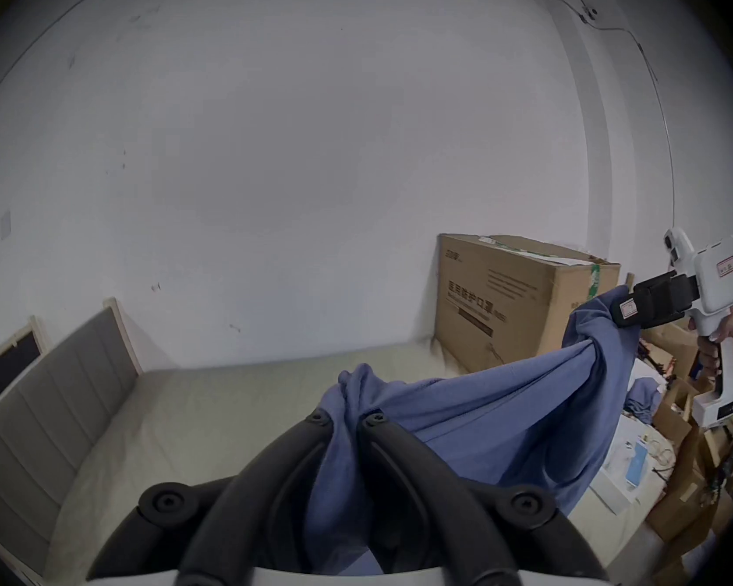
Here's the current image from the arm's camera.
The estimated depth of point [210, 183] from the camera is 0.756m.
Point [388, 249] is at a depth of 1.032m.
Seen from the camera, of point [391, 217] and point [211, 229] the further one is point [391, 217].
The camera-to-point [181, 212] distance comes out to 0.753m.
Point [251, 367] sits 0.965m from the camera.
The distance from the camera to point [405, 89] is 0.825m.
